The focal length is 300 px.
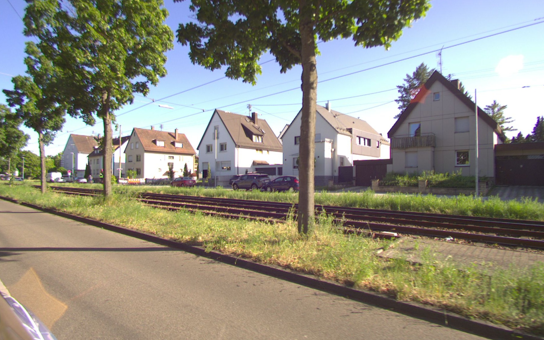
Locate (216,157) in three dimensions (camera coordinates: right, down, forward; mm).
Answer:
(-8664, -1865, 47307)

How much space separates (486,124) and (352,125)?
18.3m

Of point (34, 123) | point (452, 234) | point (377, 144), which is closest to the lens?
point (452, 234)

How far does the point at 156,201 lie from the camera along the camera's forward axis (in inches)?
788

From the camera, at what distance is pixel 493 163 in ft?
79.7

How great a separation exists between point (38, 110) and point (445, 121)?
103 ft

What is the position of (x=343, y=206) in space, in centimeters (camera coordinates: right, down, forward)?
(334, 167, 1401)

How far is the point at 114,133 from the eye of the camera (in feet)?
41.6

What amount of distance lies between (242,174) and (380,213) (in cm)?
3431

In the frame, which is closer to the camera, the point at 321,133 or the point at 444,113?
the point at 444,113

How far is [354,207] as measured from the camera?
44.7 feet

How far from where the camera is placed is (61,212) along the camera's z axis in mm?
11907

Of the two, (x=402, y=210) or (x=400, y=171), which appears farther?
(x=400, y=171)

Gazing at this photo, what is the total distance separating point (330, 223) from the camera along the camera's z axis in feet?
31.2

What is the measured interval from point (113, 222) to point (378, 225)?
8345 millimetres

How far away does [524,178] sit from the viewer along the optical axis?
24055 millimetres

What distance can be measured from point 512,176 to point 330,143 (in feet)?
53.7

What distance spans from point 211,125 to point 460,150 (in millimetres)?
34711

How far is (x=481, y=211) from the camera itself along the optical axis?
10.7m

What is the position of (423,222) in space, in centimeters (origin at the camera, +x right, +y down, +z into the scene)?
(533, 180, 1060)

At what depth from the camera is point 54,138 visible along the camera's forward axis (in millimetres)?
19435

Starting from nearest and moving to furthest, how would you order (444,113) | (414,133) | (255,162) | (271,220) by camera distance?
1. (271,220)
2. (444,113)
3. (414,133)
4. (255,162)

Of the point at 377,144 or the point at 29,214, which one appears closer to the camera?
the point at 29,214
